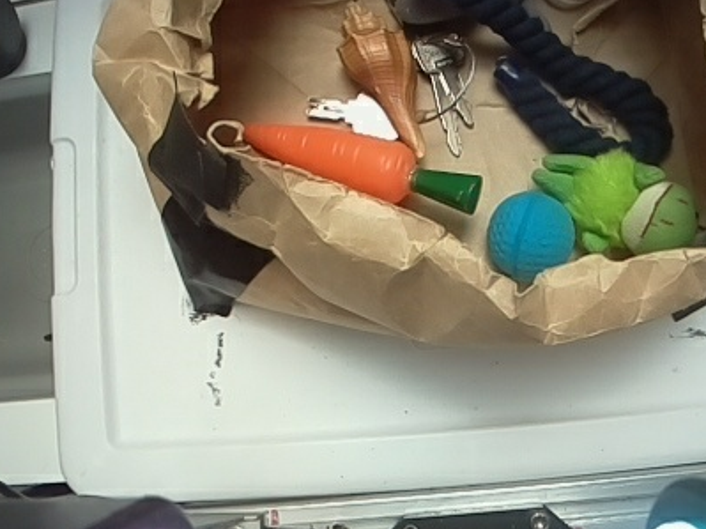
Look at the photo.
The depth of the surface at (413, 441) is 27.3 centimetres.
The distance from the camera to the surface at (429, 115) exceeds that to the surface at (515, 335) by 12.4 centimetres.
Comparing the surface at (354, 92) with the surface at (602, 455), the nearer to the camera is the surface at (602, 455).
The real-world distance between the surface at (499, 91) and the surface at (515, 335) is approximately 16.7 centimetres.
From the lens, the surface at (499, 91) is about 30.2 centimetres away.
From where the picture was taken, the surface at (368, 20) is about 29.0 centimetres away.
